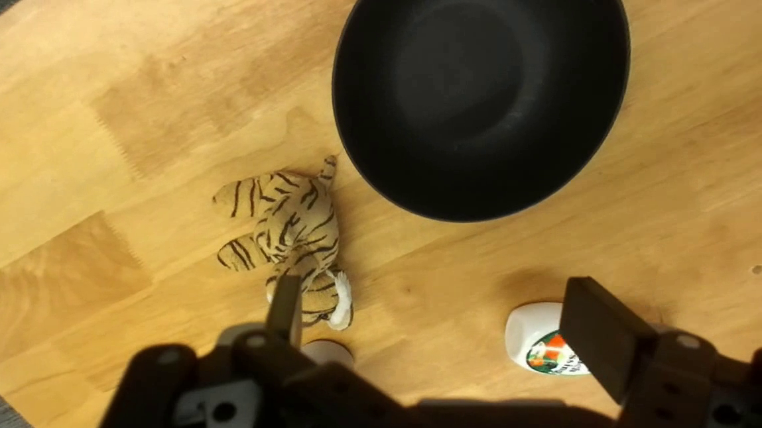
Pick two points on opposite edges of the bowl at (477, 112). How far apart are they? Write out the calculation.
Physical size ≈ 16.9 cm
Edges: (333, 111), (619, 111)
Size in the image = 619 - 333 = 286 px
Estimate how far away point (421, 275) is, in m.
0.418
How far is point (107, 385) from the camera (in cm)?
49.0
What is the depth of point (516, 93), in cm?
34.5
